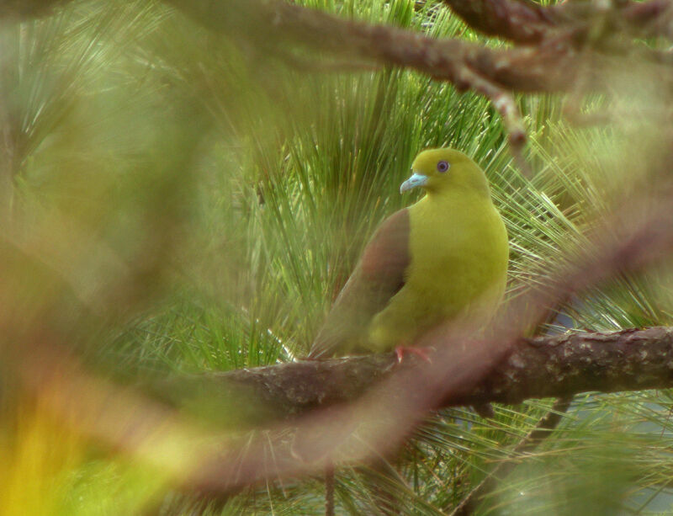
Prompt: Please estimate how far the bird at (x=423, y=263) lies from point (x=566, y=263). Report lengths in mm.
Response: Best guess: 165mm.

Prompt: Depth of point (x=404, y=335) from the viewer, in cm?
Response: 106.1cm or so.

